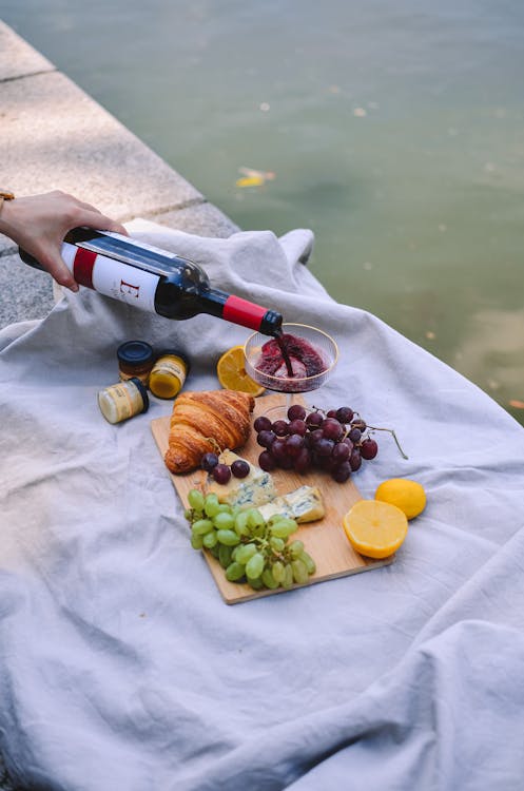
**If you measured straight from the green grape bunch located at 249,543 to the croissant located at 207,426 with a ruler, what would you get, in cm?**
17 centimetres.

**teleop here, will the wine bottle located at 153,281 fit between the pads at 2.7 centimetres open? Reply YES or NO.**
NO.

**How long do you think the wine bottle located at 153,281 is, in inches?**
12 inches.

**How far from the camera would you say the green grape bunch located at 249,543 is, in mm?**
1068 millimetres.

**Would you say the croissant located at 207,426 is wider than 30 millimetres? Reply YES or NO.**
YES.

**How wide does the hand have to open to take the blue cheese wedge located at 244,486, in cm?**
5 centimetres.

